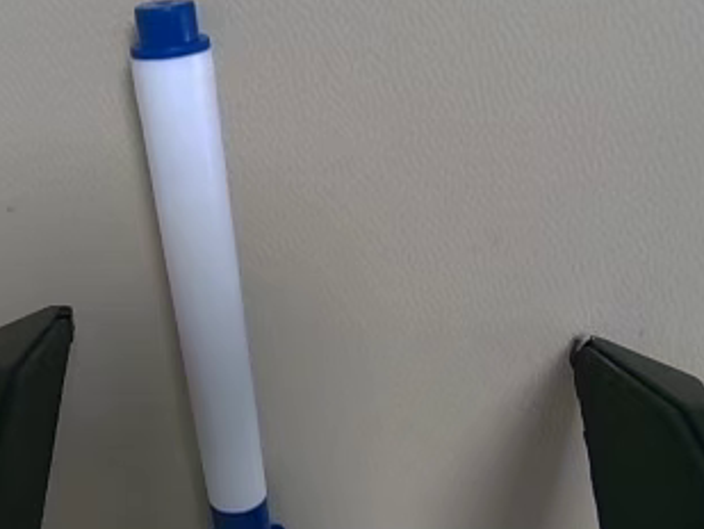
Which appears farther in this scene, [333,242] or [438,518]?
[438,518]

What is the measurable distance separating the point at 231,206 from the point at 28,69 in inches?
1.36

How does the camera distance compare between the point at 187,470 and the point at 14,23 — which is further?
the point at 187,470

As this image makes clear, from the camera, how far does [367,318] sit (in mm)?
142

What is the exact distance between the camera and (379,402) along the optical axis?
0.15 meters

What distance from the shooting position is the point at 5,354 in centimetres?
10.6

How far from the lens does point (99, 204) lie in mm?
130

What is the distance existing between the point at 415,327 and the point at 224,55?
0.05 meters

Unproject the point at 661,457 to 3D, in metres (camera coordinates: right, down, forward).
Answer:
(0.034, 0.022, 0.103)

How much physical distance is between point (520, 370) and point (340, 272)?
0.03m

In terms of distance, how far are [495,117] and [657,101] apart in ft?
0.07

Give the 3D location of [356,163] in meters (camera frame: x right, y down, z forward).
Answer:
(0.000, -0.015, 0.131)

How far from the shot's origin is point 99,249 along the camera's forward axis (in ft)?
0.43

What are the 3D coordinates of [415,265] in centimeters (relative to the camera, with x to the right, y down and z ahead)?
(0.9, 0.0, 13.9)

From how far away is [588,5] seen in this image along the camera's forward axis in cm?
12.6

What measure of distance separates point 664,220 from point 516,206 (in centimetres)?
2.2

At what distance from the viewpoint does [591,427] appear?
0.12 meters

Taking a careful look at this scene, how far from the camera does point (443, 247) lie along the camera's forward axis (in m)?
0.14

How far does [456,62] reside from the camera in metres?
0.13

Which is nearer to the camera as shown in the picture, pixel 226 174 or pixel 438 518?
pixel 226 174

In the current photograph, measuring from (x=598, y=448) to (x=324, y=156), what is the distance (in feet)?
0.18
